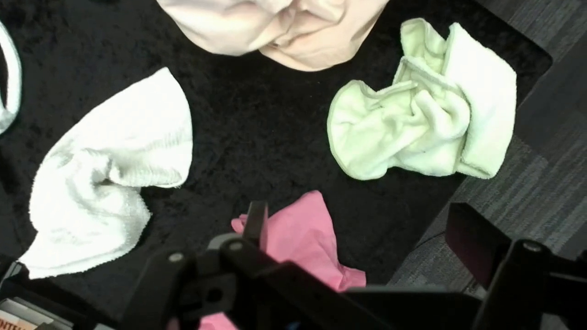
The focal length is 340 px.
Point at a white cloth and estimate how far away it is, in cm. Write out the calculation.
Pixel: (123, 151)
Edge pixels: (30, 278), (179, 85)
Size in pixels = √((179 − 30)² + (278 − 85)²) = 244 px
Actual size ≈ 30.1 cm
Depth = focal length × actual size ÷ size in pixels = 340 × 30.1 ÷ 244 = 41.9 cm
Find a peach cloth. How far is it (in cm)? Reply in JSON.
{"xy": [308, 33], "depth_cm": 37.7}
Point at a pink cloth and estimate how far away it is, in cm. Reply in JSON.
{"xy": [300, 242], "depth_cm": 38.7}
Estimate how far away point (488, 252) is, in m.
0.128
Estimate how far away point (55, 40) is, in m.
0.421
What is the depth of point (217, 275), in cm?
11.0
